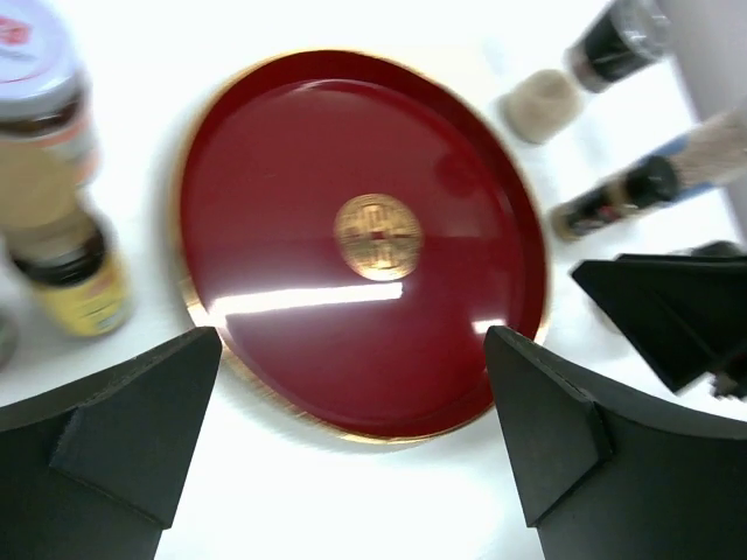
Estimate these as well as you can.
Q1. The pale shaker and the grinder: which of them is farther from the lens?
A1. the pale shaker

Q2. Let me check the distance from the tray located at (292, 152) to the pale shaker located at (543, 105). Answer in centimeters.
A2. approx. 24.4 cm

Q3. In the real world, how wide is the pale shaker? Answer in centimeters.
A3. approx. 6.9 cm

